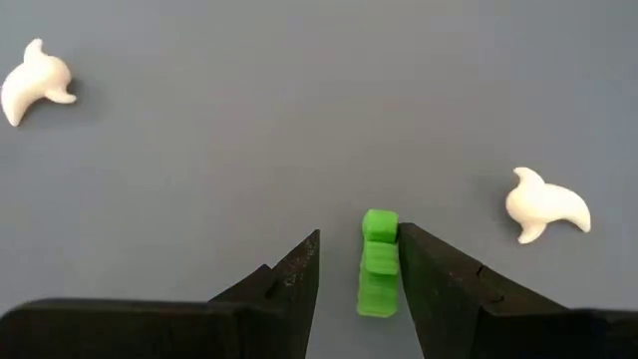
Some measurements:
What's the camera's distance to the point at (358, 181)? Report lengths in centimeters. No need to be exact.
12 centimeters

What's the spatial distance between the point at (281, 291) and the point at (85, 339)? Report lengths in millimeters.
32 millimeters

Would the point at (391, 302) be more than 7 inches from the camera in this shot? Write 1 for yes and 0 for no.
0

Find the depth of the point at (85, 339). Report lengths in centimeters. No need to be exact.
4 centimeters

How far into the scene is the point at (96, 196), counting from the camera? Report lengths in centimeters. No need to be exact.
12 centimeters

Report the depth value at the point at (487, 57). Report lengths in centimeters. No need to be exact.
14 centimeters

